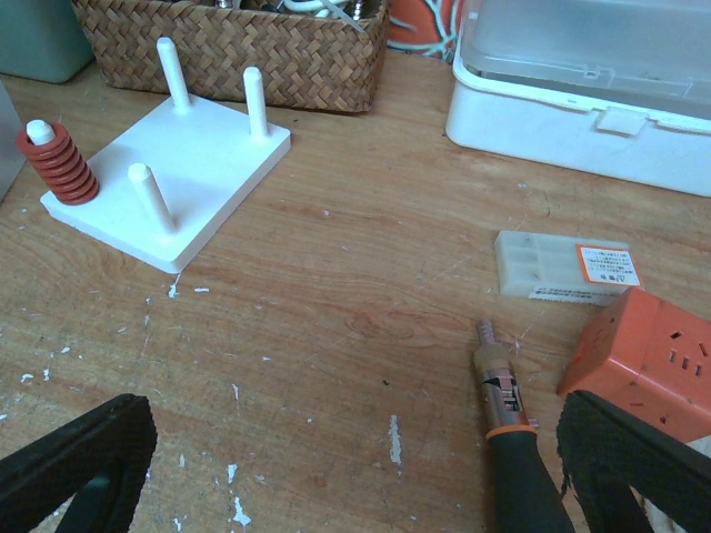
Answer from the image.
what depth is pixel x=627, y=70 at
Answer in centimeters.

31.1

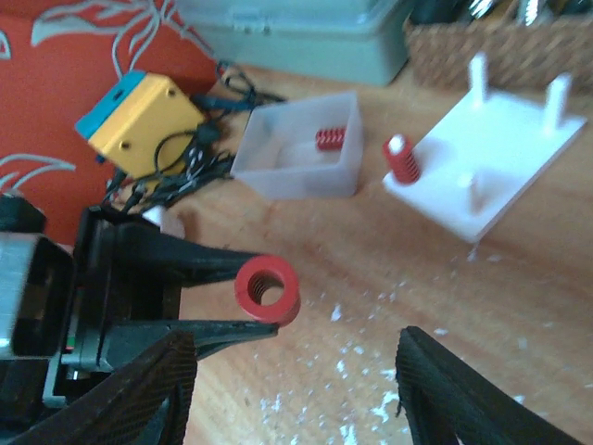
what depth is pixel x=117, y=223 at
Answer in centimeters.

20.4

